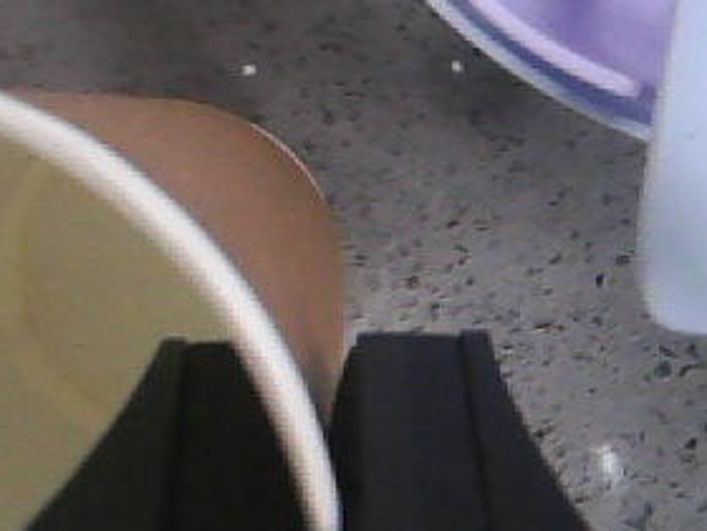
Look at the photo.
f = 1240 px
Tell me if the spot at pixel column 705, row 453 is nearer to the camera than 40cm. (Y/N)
Y

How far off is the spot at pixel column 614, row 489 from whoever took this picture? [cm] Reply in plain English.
Maybe 26.7cm.

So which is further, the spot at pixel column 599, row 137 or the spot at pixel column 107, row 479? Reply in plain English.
The more distant is the spot at pixel column 599, row 137.

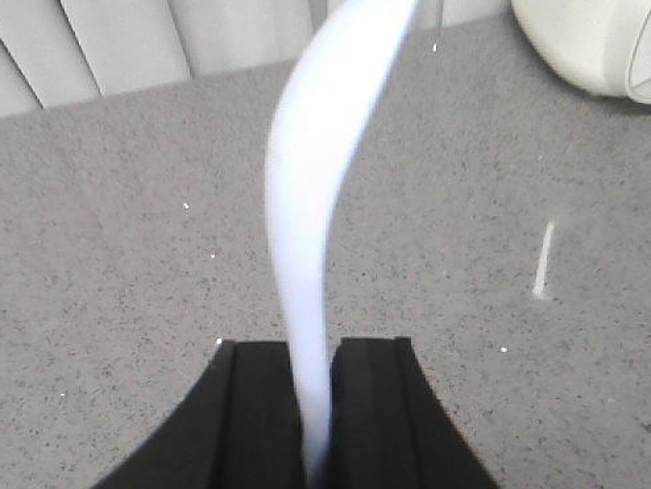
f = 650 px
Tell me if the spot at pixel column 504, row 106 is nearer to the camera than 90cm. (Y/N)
Y

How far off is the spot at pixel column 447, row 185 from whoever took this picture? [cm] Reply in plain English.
Maybe 55.9cm.

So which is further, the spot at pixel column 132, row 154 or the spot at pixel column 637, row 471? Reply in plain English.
The more distant is the spot at pixel column 132, row 154.

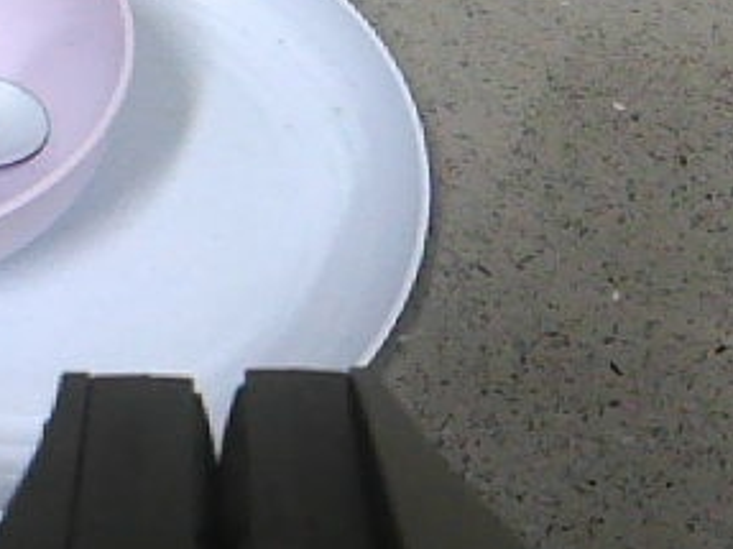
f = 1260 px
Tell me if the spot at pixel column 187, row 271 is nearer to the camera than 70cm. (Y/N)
Y

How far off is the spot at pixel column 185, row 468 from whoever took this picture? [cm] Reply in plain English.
Maybe 9.8cm.

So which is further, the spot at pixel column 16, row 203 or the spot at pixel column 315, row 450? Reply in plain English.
The more distant is the spot at pixel column 16, row 203.

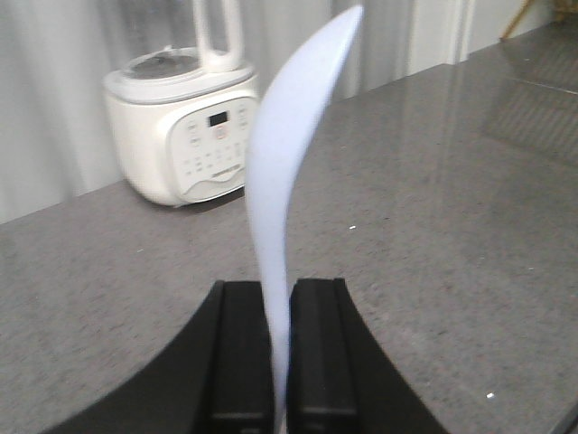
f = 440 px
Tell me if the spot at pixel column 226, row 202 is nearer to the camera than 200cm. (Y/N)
Y

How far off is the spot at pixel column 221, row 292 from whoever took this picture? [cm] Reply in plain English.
Maybe 10.6cm.

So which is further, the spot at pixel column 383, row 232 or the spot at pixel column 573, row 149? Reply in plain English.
The more distant is the spot at pixel column 573, row 149.

